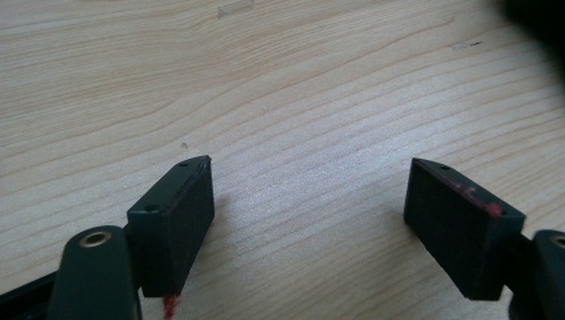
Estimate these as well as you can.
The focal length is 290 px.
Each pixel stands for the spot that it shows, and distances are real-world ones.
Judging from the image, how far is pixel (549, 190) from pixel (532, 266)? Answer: 77 mm
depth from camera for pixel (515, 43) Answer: 151 mm
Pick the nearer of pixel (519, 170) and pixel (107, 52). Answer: Pixel (519, 170)
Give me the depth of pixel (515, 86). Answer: 136 mm
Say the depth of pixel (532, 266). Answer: 56 mm
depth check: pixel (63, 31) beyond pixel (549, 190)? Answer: Yes
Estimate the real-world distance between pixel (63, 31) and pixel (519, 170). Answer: 226 mm
